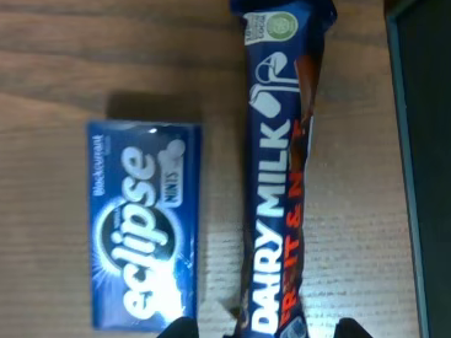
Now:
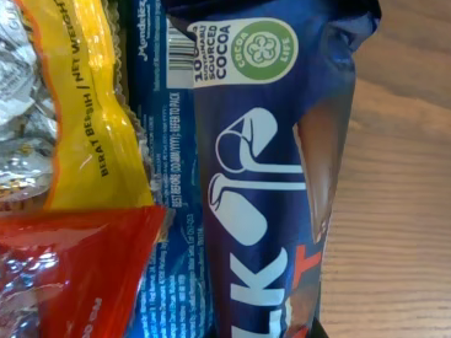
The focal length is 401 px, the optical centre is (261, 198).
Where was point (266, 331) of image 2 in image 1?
moved
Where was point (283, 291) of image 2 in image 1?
moved
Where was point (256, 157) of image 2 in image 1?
moved
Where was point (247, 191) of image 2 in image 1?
moved
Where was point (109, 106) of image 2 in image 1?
out of view
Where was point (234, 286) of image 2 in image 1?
moved
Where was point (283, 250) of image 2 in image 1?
moved
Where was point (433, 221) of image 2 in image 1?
out of view
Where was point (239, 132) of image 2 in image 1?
moved
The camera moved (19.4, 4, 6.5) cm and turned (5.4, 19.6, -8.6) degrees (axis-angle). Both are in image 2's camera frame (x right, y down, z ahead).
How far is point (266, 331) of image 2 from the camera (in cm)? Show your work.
Same point in image 1: it moved, so can't triangulate
Estimated depth ≈ 6.8 cm
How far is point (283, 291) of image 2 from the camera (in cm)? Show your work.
Same point in image 1: it moved, so can't triangulate
Estimated depth ≈ 6.7 cm
